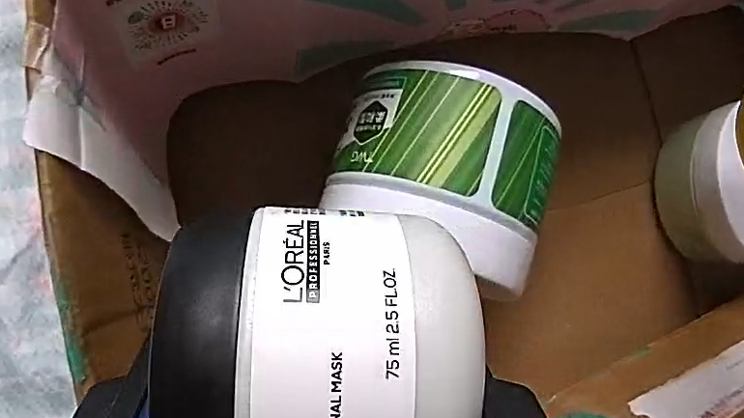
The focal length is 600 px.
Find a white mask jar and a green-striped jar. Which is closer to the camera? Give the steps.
White mask jar: pixel (342, 352), depth ≈ 7.4 cm
Green-striped jar: pixel (438, 161), depth ≈ 15.4 cm
Comparison: 7.4 < 15.4
Answer: white mask jar
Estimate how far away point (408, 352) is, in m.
0.07
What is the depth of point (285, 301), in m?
0.08
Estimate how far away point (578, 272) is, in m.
0.22
